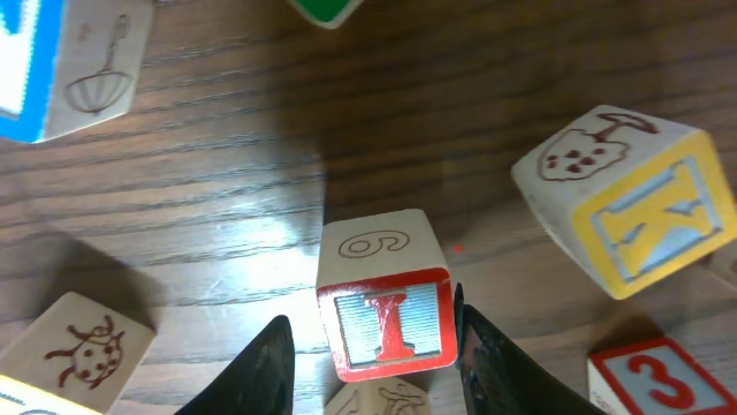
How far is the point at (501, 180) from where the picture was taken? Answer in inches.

The point at (501, 180) sits about 4.2 inches away.

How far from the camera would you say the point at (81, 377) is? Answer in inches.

3.8 inches, roughly.

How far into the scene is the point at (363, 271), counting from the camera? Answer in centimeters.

The depth is 8.5 centimeters.

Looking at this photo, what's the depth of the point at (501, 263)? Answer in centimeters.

The depth is 11.8 centimeters.

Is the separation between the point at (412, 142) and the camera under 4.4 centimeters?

no

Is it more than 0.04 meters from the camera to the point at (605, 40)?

yes

